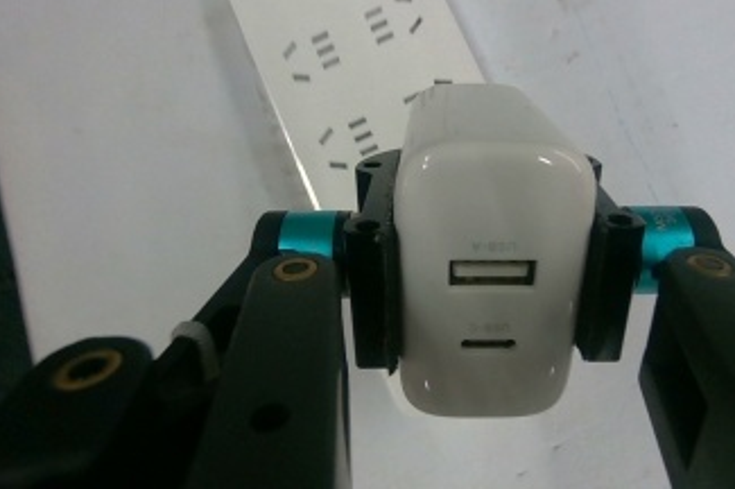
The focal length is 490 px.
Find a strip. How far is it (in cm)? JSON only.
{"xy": [349, 71], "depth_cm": 20.7}
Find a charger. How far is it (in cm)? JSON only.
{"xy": [487, 275], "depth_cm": 8.7}
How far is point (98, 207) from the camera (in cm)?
24.0
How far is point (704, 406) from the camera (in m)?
0.07
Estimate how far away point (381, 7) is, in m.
0.21
